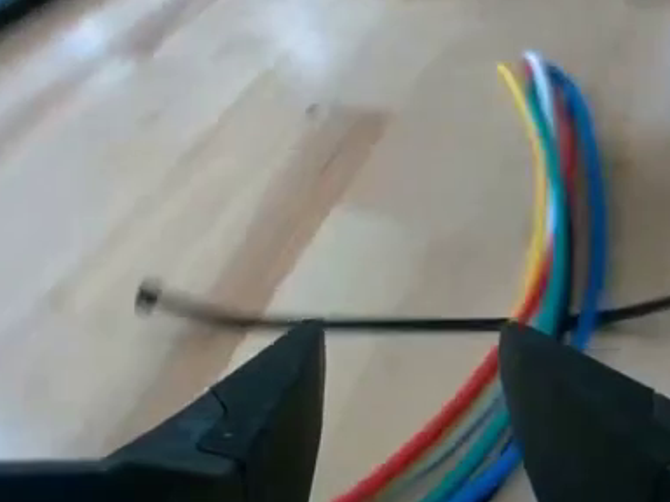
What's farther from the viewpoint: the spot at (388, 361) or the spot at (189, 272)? The spot at (189, 272)
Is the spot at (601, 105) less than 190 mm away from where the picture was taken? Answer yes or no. No
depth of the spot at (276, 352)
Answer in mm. Approximately 90 mm
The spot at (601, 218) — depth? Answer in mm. Approximately 216 mm
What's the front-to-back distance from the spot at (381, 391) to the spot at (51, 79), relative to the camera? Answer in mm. Approximately 168 mm
